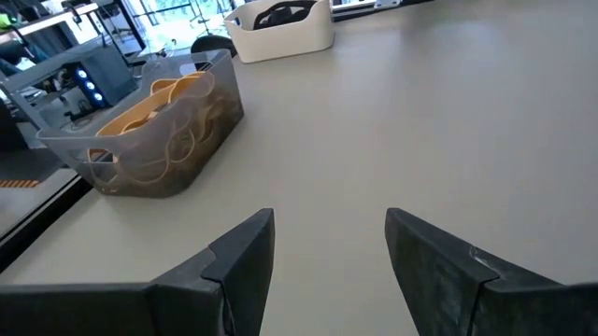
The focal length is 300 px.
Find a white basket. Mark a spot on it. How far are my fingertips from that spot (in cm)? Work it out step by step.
Where the fingertips would meet: pixel (329, 223), depth ≈ 11.0 cm
White basket: pixel (304, 36), depth ≈ 52.3 cm
Forward = object depth - fingertip depth = 52.3 - 11.0 = 41.3 cm
Right of the fingertips ≈ -0.6 cm
Down from the fingertips ≈ -25.2 cm
Straight-line distance = √(forward² + right² + down²) = √(41.3² + (-0.6)² + (-25.2)²) = 48.4 cm
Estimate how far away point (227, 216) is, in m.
0.268
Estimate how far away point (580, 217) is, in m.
0.193
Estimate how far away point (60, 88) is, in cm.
289.5
